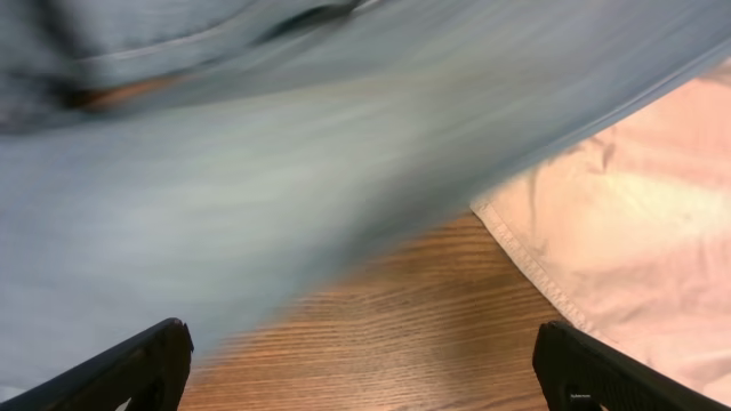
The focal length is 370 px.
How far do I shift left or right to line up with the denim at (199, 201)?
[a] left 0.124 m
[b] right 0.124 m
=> [a] left 0.124 m
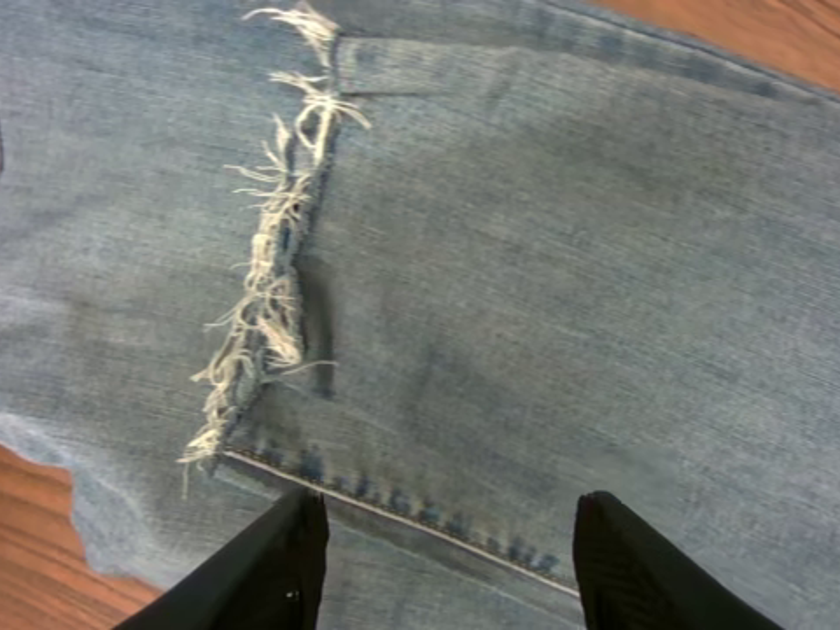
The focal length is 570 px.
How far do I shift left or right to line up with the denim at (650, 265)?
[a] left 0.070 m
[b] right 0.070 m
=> [b] right 0.070 m
